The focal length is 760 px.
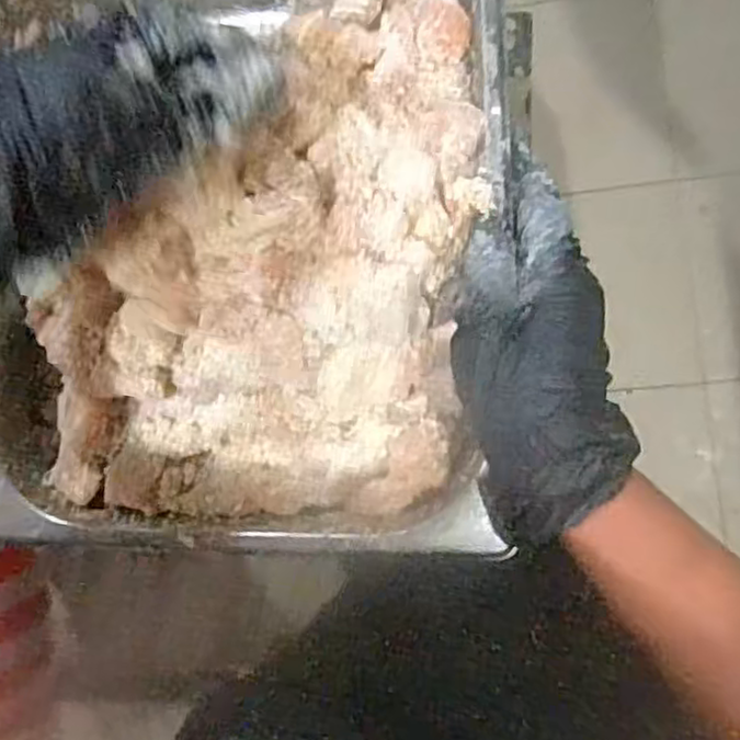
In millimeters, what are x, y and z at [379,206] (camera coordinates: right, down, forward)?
(4, -71, 326)

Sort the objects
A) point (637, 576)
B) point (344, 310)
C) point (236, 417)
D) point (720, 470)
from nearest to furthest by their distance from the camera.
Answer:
point (637, 576), point (344, 310), point (236, 417), point (720, 470)

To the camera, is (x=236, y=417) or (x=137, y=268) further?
(x=236, y=417)

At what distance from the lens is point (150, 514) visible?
14.51 inches

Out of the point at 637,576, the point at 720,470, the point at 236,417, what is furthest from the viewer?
the point at 720,470

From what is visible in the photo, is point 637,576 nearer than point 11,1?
Yes

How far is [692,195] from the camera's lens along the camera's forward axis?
1.15 m

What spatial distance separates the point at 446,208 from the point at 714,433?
0.94 meters

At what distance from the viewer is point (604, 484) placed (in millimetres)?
302

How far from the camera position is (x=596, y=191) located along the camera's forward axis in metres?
1.19

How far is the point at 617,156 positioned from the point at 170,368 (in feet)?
3.35

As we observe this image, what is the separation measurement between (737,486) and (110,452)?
999 mm

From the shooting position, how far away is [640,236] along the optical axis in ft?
3.79

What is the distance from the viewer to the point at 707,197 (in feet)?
3.77

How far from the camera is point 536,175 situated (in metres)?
0.33

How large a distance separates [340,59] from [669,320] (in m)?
0.93

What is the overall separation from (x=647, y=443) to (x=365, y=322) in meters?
0.94

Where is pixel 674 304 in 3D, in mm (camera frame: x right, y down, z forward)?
(445, -99, 1145)

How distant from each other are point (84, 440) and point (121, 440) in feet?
0.06

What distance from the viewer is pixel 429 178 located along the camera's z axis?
0.32m

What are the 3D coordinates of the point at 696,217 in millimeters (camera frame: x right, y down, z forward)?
(473, -224, 1130)

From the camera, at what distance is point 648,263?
115.8cm

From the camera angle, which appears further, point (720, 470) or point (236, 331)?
point (720, 470)
